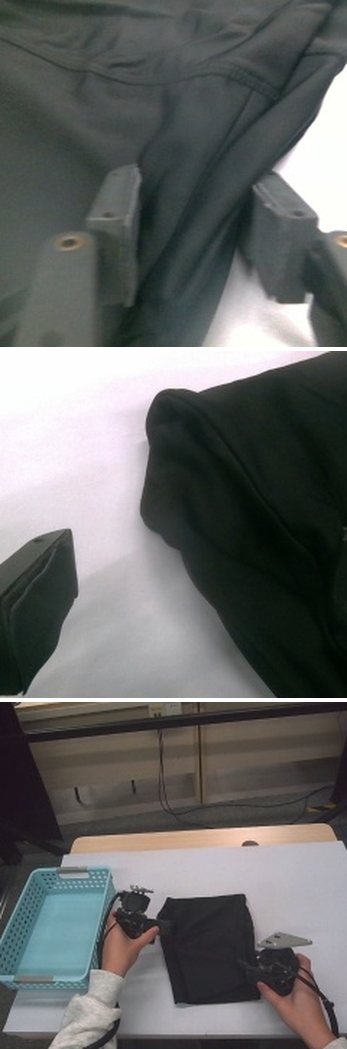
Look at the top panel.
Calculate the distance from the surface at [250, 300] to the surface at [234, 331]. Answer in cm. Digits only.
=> 1.0
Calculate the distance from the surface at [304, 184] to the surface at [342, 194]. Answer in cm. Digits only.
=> 2.5
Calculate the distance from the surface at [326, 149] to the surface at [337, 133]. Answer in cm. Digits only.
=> 1.4
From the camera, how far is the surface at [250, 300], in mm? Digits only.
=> 92
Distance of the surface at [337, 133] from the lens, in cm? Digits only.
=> 12.7
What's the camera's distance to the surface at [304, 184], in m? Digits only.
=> 0.108
